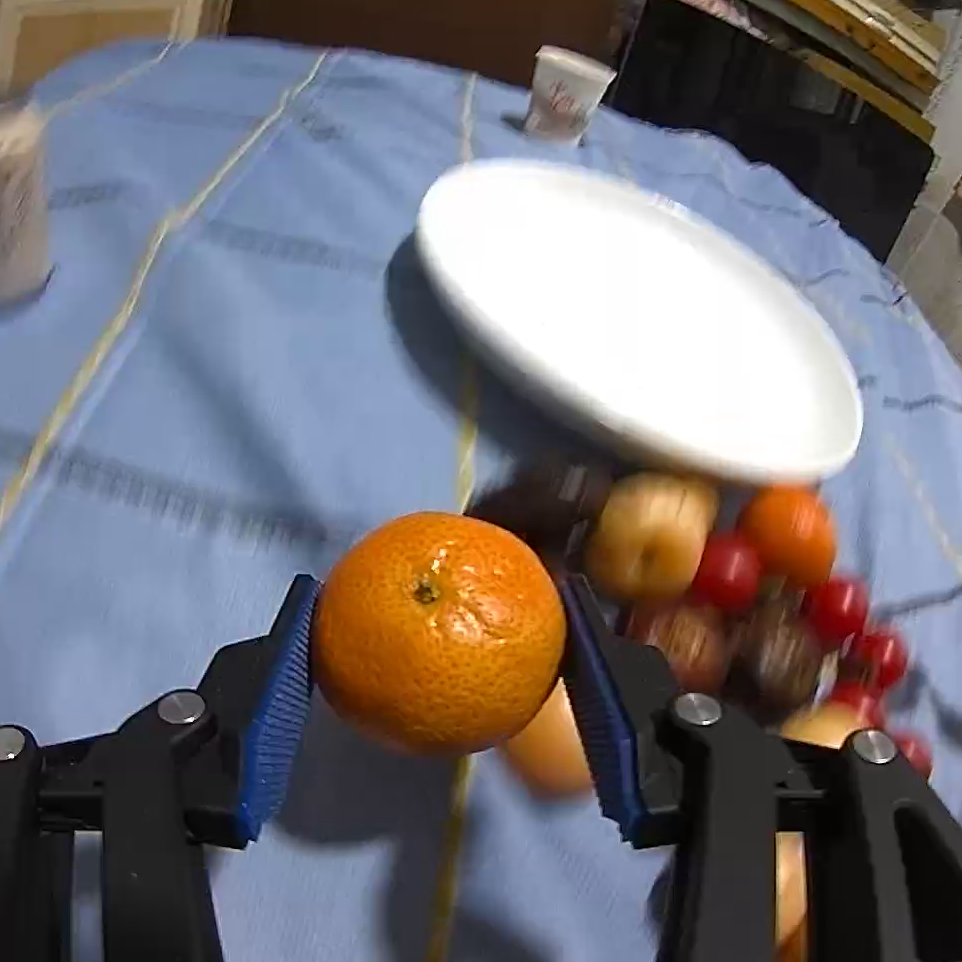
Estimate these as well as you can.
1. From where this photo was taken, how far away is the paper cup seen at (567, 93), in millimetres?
About 467 mm.
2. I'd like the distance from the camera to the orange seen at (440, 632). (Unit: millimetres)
About 95 mm.
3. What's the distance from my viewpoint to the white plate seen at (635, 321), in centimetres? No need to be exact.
About 31 cm.
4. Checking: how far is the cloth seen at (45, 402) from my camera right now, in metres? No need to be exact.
About 0.19 m.
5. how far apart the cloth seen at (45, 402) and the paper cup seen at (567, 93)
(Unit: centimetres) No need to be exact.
About 47 cm.
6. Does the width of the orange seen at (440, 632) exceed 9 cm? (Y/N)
N.
